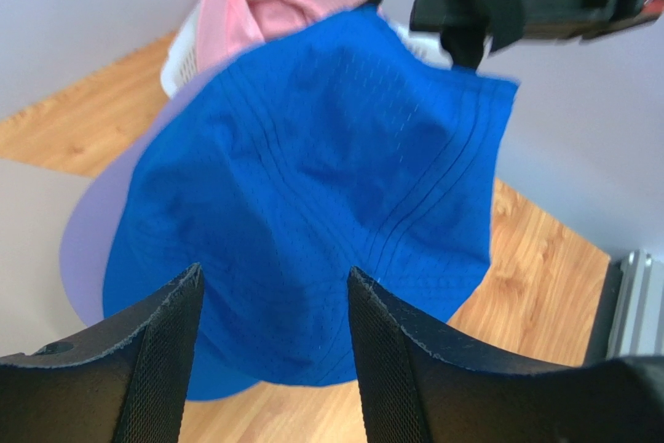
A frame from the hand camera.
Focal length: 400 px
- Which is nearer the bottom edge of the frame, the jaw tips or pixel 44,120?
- The jaw tips.
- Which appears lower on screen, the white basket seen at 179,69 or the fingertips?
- The fingertips.
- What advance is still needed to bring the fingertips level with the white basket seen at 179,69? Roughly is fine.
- Approximately 32 centimetres.
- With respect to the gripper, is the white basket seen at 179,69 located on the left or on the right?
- Left.
